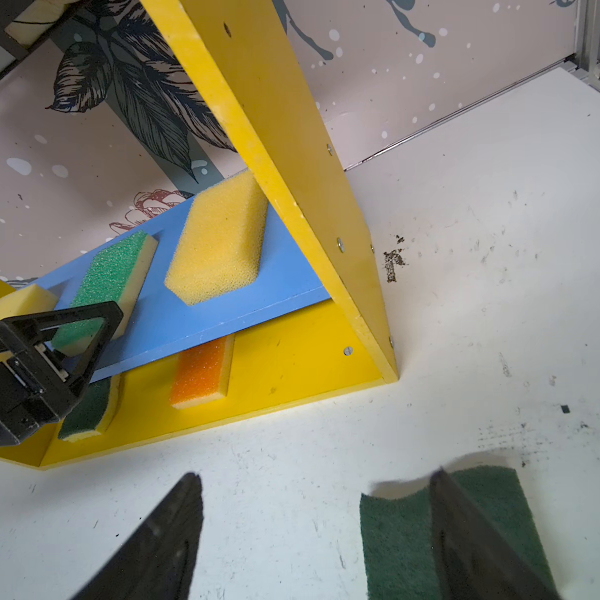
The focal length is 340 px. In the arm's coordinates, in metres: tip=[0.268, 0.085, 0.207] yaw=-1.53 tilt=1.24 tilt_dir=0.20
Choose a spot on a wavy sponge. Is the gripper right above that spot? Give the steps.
Wavy sponge: at (215, 265)
Spot straight below the gripper: (437, 563)
Error right in the image ≈ -0.088 m
Error up in the image ≈ 0.151 m
Image right, in the arm's axes = (cos(yaw), sin(yaw)) = (cos(-1.53), sin(-1.53)) = (0.041, -0.999)
Image up, in the arm's axes = (-sin(yaw), cos(yaw)) = (0.999, 0.041)
Move = error right * image right + error up * image up = -0.088 * (0.041, -0.999) + 0.151 * (0.999, 0.041) = (0.147, 0.094) m
Goal = tip + move = (0.268, 0.085) + (0.147, 0.094) = (0.415, 0.179) m
Length of the move = sqrt(0.147^2 + 0.094^2) = 0.174 m
Lined up (within 0.02 m)? 0.174 >= 0.02, so no
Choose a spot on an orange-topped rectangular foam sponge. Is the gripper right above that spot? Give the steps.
Orange-topped rectangular foam sponge: at (202, 380)
Spot straight below the gripper: (437, 563)
Error right in the image ≈ -0.213 m
Error up in the image ≈ 0.164 m
Image right, in the arm's axes = (cos(yaw), sin(yaw)) = (cos(-1.53), sin(-1.53)) = (0.041, -0.999)
Image up, in the arm's axes = (-sin(yaw), cos(yaw)) = (0.999, 0.041)
Move = error right * image right + error up * image up = -0.213 * (0.041, -0.999) + 0.164 * (0.999, 0.041) = (0.155, 0.220) m
Goal = tip + move = (0.268, 0.085) + (0.155, 0.220) = (0.423, 0.305) m
Length of the move = sqrt(0.155^2 + 0.220^2) = 0.269 m
Lined up (within 0.02 m)? 0.269 >= 0.02, so no
